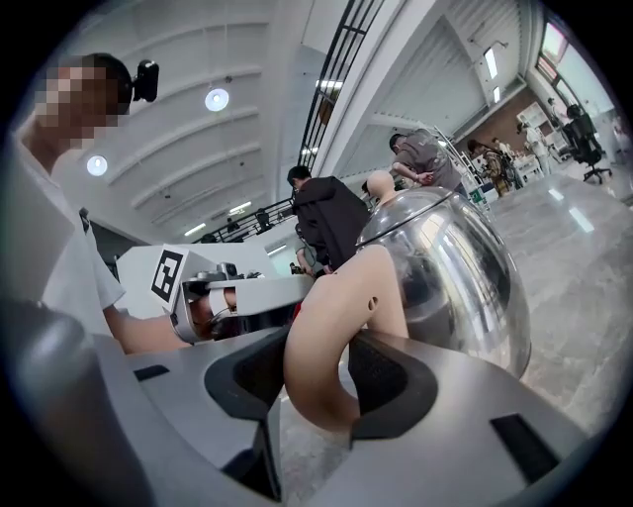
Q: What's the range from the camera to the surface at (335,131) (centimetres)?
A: Somewhere near 206.1 centimetres.
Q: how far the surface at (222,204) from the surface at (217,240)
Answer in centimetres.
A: Looks like 291.8 centimetres.
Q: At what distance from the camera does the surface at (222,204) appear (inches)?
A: Around 254.6 inches.
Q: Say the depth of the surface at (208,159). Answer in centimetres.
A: 415.0 centimetres, roughly.
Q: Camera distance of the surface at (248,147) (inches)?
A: Roughly 185.3 inches.
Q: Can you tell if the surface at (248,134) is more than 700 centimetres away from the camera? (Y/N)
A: N.
